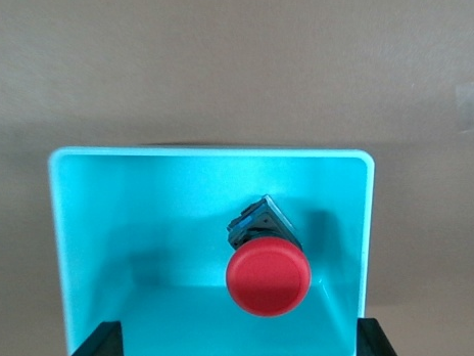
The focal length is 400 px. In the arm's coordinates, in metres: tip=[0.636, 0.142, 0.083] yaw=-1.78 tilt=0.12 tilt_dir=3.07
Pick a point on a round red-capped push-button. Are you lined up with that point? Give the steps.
Round red-capped push-button: at (266, 278)
Going straight down, the gripper lands at: (243, 310)
Error right in the picture ≈ 0.010 m
Error up in the picture ≈ 0.015 m
Picture right, in the arm's axes = (cos(yaw), sin(yaw)) = (cos(-1.78), sin(-1.78)) = (-0.208, -0.978)
Picture up, in the arm's axes = (-sin(yaw), cos(yaw)) = (0.978, -0.208)
Move = error right · picture right + error up · picture up = 0.010 · (-0.208, -0.978) + 0.015 · (0.978, -0.208) = (0.013, -0.013) m
Target = tip + move = (0.636, 0.142) + (0.013, -0.013) = (0.649, 0.129) m
Distance to move = √(0.013² + (-0.013)²) = 0.018 m
Lined up (within 0.02 m)? 0.018 < 0.02, so yes
